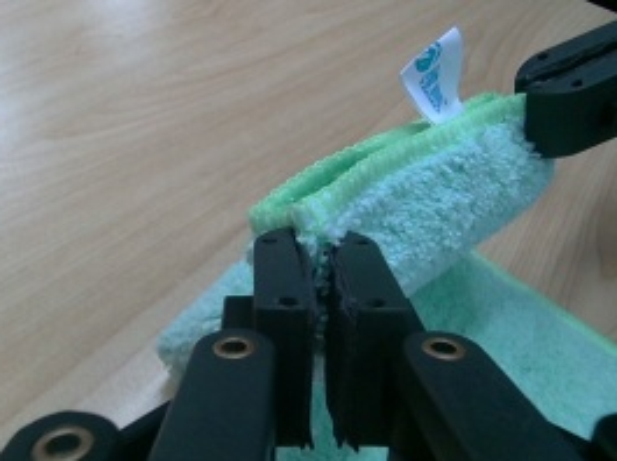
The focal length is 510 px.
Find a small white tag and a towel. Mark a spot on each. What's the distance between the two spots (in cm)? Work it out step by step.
Small white tag: pixel (431, 73), depth ≈ 12.0 cm
Towel: pixel (429, 185), depth ≈ 11.5 cm
Difference in the image plane ≈ 2.8 cm
Depth difference = 12.0 − 11.5 = 0.5 cm
Straight-line distance = √(difference in the image plane² + depth difference²) = √(2.8² + 0.5²) = 2.8 cm
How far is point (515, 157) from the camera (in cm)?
14.0
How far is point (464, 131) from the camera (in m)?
0.127
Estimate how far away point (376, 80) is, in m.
0.296
